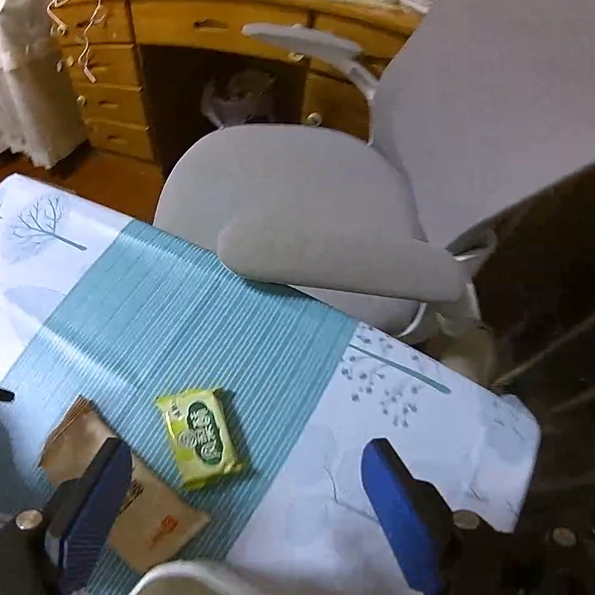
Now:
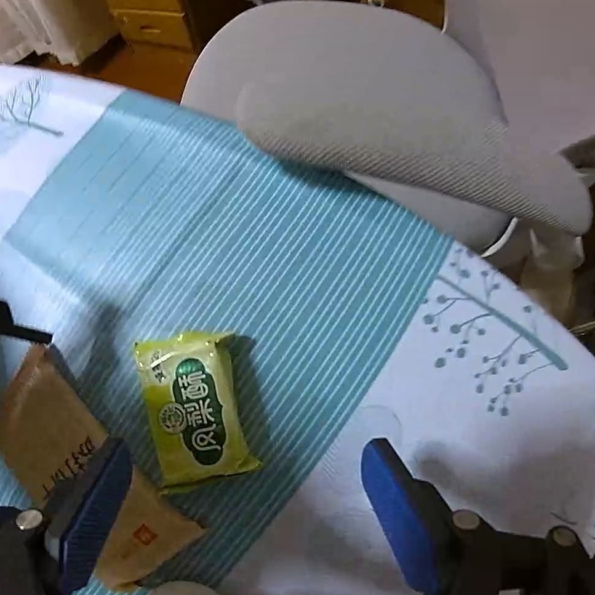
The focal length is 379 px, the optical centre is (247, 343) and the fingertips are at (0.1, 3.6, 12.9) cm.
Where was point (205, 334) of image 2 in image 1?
[204, 388]
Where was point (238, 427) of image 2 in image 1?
[230, 442]
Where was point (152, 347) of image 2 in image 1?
[170, 397]
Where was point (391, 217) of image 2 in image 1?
[317, 310]
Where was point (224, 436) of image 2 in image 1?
[222, 447]
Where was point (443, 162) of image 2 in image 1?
[362, 272]
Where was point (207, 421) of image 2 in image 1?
[210, 439]
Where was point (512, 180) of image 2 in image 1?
[406, 276]
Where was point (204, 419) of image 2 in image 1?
[208, 438]
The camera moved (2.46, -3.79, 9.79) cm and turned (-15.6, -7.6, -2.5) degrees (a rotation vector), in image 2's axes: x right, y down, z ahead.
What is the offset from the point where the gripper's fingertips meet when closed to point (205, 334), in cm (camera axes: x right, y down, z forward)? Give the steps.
In image 1: (204, 388)
Lens distortion: small
With the camera's turn undone = (204, 388) rotated by (15.6, 7.6, 2.5) degrees = (255, 283)
Shift in y = 283 − 334 = -51 px
Pixels from centre = 283 − 343 = -60 px
Depth = (focal length × move down − pixels from centre × move ahead) / shift = (379 × (-3.79) − (-60) × 9.79) / (-51) = (-1436.41 − (-587.4)) / (-51) = -849.01 / (-51) = 16.6 cm
Right of the camera = (x − centre x) × depth / focal length = (205 − 247) × 16.6 / 379 = -1.8 cm
Down from the camera = (y − centre y) × depth / focal length = (334 − 343) × 16.6 / 379 = -0.4 cm
From the fingertips = (right, down, depth) − fingertips = (-1.8, -0.4, 16.6) − (0.1, 3.6, 12.9) = (-1.9, -4.0, 3.7) cm
Between the fingers? no
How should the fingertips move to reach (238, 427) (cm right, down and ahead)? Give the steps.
In image 1: (230, 442)
Lens distortion: small
With the camera's turn undone = (230, 442) rotated by (15.6, 7.6, 2.5) degrees = (278, 337)
Shift in y = 337 − 427 = -90 px
Pixels from centre = 337 − 343 = -6 px
Depth = (focal length × move down − pixels from centre × move ahead) / shift = (379 × (-3.79) − (-6) × 9.79) / (-90) = (-1436.41 − (-58.74)) / (-90) = -1377.67 / (-90) = 15.3 cm
Right of the camera = (x − centre x) × depth / focal length = (238 − 247) × 15.3 / 379 = -0.4 cm
Down from the camera = (y − centre y) × depth / focal length = (427 − 343) × 15.3 / 379 = 3.4 cm
From the fingertips = (right, down, depth) − fingertips = (-0.4, 3.4, 15.3) − (0.1, 3.6, 12.9) = (-0.5, -0.2, 2.4) cm
Between the fingers? no
